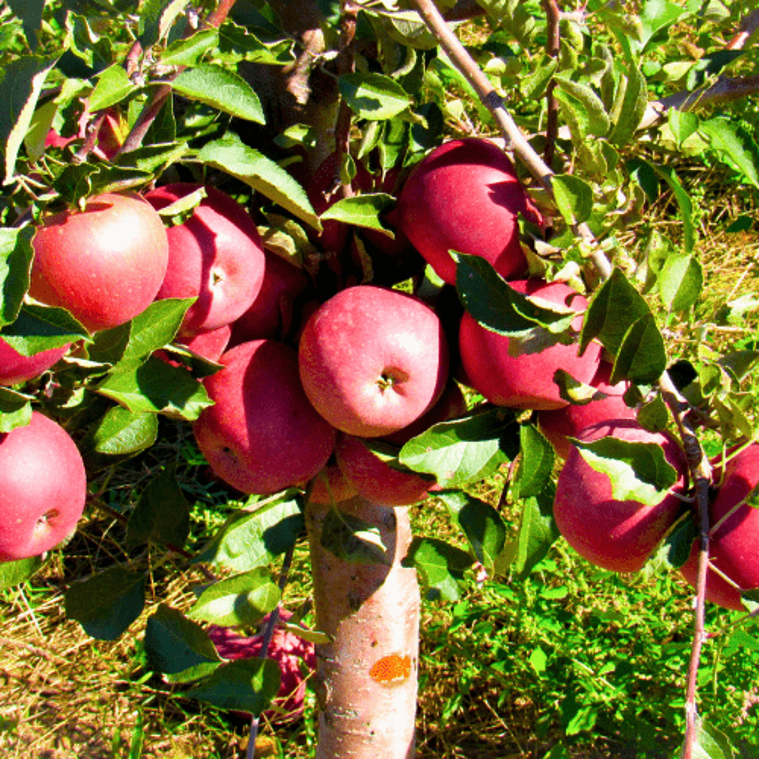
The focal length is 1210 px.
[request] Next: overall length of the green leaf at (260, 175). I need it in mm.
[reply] 71 millimeters
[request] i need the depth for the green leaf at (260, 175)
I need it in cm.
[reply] 61.4 centimeters
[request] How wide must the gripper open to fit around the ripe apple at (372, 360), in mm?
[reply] 80 millimeters
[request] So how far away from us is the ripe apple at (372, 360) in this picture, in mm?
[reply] 645 millimeters
